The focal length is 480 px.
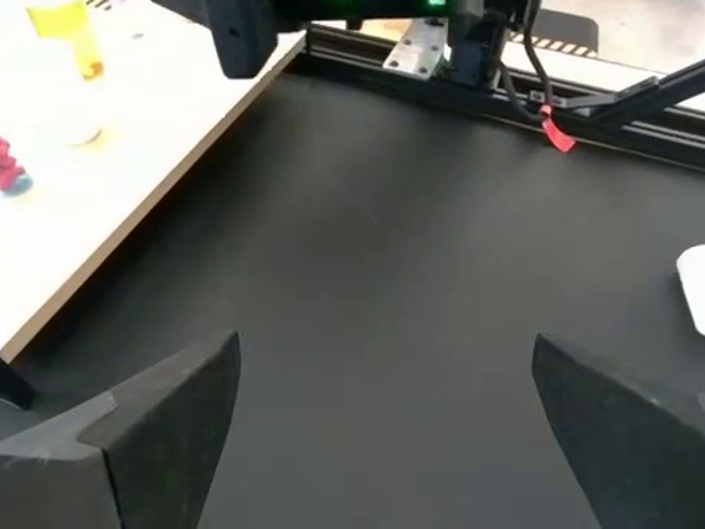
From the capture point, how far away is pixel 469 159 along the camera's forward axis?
16.84 inches

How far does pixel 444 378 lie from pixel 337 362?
2.57 inches

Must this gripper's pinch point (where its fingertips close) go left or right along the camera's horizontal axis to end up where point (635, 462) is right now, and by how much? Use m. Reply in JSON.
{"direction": "right", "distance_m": 0.036}

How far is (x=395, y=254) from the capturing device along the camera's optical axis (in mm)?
348

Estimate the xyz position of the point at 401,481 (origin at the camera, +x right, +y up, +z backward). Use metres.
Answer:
(0.025, -0.113, -0.246)

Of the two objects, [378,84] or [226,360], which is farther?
[378,84]

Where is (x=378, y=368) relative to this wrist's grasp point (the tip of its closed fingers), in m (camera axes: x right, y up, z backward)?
(0.007, -0.042, -0.178)

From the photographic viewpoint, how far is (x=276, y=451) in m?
0.251

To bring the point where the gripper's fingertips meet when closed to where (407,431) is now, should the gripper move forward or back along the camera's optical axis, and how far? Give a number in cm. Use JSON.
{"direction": "forward", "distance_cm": 15.4}

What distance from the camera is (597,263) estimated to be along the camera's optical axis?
0.355 metres

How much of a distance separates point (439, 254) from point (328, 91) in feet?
0.758

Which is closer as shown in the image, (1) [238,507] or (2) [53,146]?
(1) [238,507]

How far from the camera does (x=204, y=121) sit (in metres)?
0.363

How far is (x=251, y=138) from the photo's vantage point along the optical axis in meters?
0.425

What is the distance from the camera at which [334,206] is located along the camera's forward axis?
376 mm

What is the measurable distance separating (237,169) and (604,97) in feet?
1.122

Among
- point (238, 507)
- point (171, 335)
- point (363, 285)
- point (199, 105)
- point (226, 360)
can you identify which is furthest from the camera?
point (199, 105)

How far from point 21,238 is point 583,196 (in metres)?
0.414

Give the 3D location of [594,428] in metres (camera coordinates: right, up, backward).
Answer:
(0.043, -0.029, -0.085)

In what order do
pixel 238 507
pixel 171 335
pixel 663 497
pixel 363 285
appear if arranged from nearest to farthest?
pixel 663 497, pixel 238 507, pixel 171 335, pixel 363 285

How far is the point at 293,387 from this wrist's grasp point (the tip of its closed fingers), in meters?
0.179

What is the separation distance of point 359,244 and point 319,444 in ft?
0.491

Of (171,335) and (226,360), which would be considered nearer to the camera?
(226,360)

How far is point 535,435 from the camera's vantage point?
0.876 ft

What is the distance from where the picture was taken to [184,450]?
3.05 inches

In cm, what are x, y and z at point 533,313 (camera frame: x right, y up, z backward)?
(12.2, -3.3, -32.2)

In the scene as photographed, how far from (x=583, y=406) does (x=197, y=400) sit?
2.76 inches
